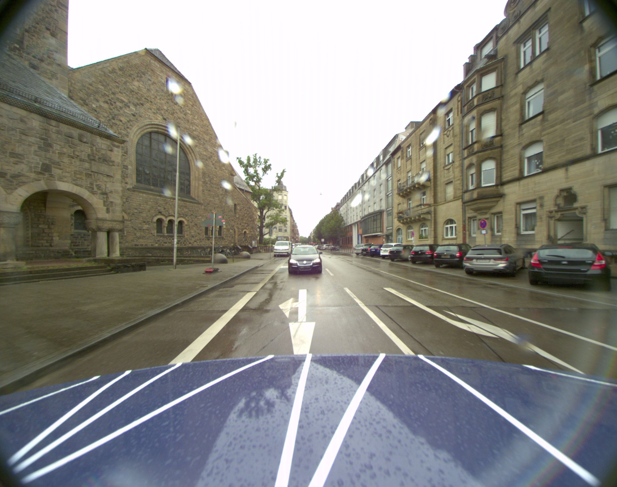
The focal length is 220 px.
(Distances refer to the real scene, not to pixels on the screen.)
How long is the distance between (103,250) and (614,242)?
79.1ft

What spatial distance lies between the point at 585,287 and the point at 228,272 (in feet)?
45.9

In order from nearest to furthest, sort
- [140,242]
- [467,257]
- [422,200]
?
[467,257]
[140,242]
[422,200]

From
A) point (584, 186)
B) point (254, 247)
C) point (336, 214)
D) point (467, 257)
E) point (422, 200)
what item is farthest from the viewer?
point (336, 214)

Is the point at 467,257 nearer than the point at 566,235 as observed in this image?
Yes

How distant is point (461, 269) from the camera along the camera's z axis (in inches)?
503

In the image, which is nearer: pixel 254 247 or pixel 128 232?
pixel 128 232

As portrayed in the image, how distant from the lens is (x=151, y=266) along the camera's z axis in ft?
40.9

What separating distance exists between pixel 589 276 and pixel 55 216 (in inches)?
957

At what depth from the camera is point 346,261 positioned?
19854 millimetres

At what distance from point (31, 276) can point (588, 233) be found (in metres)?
24.2

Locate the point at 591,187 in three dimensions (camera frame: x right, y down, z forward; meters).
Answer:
(14.04, -2.91, 10.80)

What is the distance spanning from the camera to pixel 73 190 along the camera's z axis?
9.51m

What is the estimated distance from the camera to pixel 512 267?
9123mm

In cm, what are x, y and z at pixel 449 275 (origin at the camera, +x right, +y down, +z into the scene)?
(745, 158, 1157)

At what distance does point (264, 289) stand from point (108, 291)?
4979 millimetres

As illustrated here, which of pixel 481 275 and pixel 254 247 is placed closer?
pixel 481 275

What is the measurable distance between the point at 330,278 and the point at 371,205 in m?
39.8

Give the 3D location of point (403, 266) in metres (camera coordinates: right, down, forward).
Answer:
(6.82, 1.52, 15.79)

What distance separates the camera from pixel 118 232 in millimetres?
11083

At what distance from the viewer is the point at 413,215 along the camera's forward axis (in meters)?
25.5

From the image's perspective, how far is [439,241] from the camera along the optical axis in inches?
908

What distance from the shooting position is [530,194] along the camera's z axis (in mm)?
13664
